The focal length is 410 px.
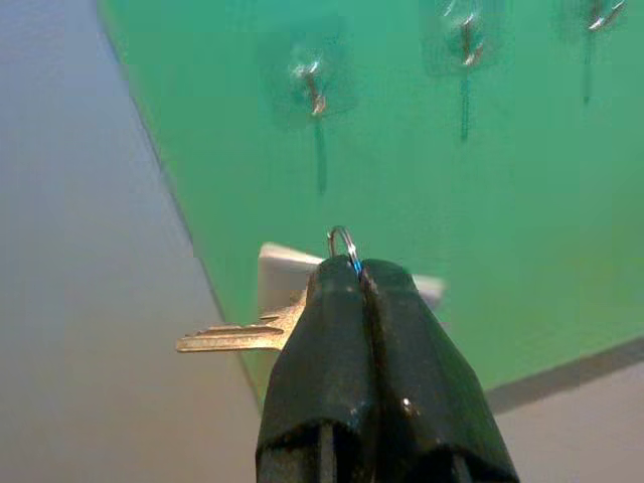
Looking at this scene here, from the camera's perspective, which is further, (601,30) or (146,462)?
(146,462)

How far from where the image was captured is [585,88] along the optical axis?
11.23 inches

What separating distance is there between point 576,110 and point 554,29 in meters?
0.060

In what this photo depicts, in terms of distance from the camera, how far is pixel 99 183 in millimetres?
251

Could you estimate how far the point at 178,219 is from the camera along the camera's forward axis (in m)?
0.268

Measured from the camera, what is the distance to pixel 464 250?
32.0 centimetres

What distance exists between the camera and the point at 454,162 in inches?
11.30

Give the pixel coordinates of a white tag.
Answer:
(281,279)

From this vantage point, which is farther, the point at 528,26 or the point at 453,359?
the point at 528,26

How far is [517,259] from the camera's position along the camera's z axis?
0.336m

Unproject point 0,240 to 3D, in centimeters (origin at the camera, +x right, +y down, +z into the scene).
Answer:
(-20.2, 0.0, 25.4)

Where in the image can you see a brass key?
(238, 336)

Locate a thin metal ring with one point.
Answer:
(343, 243)

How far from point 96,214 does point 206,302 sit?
3.68 inches

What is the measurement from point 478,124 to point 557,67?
2.52 inches

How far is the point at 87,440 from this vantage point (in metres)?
0.327

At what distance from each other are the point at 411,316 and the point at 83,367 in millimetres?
314

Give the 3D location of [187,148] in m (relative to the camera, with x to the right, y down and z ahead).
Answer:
(-0.082, -0.055, 0.242)

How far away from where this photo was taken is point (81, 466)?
13.32 inches

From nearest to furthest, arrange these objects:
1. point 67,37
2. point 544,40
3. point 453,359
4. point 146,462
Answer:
point 453,359 → point 67,37 → point 544,40 → point 146,462
